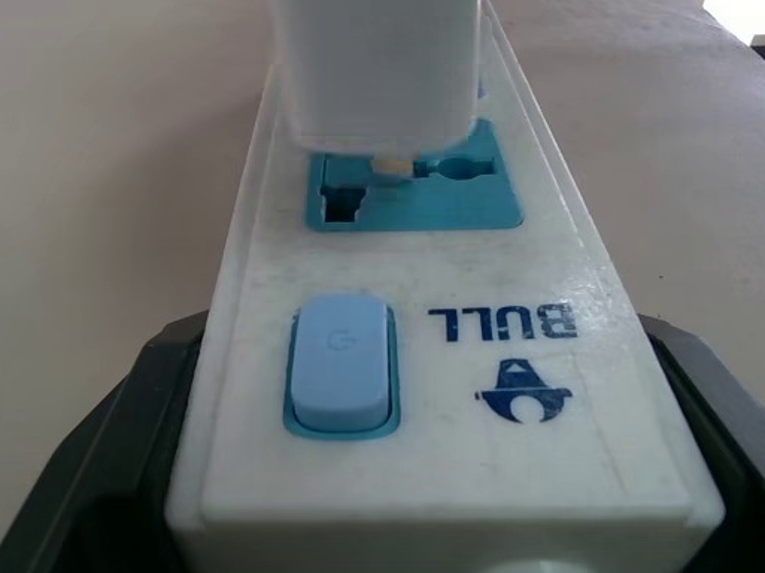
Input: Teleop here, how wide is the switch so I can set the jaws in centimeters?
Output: 1.1
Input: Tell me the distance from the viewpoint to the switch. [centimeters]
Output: 6.5
